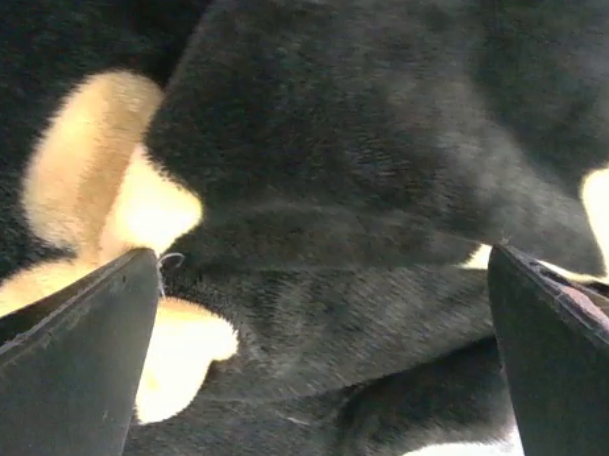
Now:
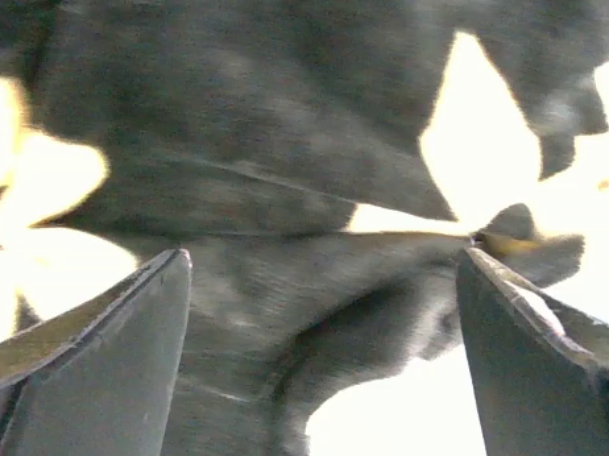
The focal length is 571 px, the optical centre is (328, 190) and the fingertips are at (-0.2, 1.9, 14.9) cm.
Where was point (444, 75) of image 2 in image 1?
out of view
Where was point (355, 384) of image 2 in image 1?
[446, 442]
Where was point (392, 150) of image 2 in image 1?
[551, 191]
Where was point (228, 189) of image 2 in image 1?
[345, 225]
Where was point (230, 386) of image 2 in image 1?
[291, 408]
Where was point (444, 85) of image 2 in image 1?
out of view
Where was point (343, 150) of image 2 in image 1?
[498, 189]
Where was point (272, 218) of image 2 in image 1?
[384, 258]
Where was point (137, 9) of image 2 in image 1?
[297, 8]
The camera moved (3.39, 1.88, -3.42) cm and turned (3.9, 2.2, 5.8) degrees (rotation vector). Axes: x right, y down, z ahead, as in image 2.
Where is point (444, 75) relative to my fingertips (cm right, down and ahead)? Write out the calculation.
Same point in image 1: out of view, so can't triangulate
Depth by eye: about 18.1 cm
Right of the camera = (x - centre x) * depth / focal length = (444 - 328) * 18.1 / 571 = 3.7 cm
Down from the camera = (y - centre y) * depth / focal length = (75 - 190) * 18.1 / 571 = -3.6 cm
Offset = (right, down, depth) - fingertips = (3.7, -3.6, 18.1) - (-0.2, 1.9, 14.9) = (3.9, -5.5, 3.2) cm
Between the fingers? no
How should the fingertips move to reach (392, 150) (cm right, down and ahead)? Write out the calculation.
Same point in image 1: (551, 191)
Lens distortion: small
Corrected for the turn = (551, 191) rotated by (-3.9, -2.2, -5.8) degrees = (527, 208)
Disparity in x = 527 - 392 = 135 px
Pixels from centre = 527 - 328 = 199 px
Depth = (focal length * move right - pixels from centre * move ahead) / disparity = (571 * 3.39 - 199 * (-3.42)) / 135 = (1935.69 - (-680.58)) / 135 = 2616.27 / 135 = 19.4 cm
Right of the camera = (x - centre x) * depth / focal length = (392 - 328) * 19.4 / 571 = 2.2 cm
Down from the camera = (y - centre y) * depth / focal length = (150 - 190) * 19.4 / 571 = -1.4 cm
Offset = (right, down, depth) - fingertips = (2.2, -1.4, 19.4) - (-0.2, 1.9, 14.9) = (2.4, -3.3, 4.5) cm
Between the fingers? no
